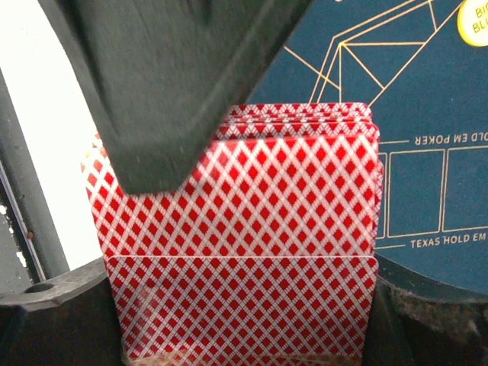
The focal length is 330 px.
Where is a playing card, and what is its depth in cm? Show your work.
Position in the image: (214, 310)
Endpoints: (117, 310), (369, 310)
Size in the image = 369 - 117 = 252 px
Real size ≈ 6.3 cm
Distance = focal length × real size / size in the image = 330 × 6.3 / 252 = 8.2 cm
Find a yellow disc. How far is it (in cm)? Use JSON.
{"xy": [479, 23], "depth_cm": 30.8}
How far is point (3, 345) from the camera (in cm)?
4.9
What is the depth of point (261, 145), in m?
0.07
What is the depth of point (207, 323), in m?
0.09
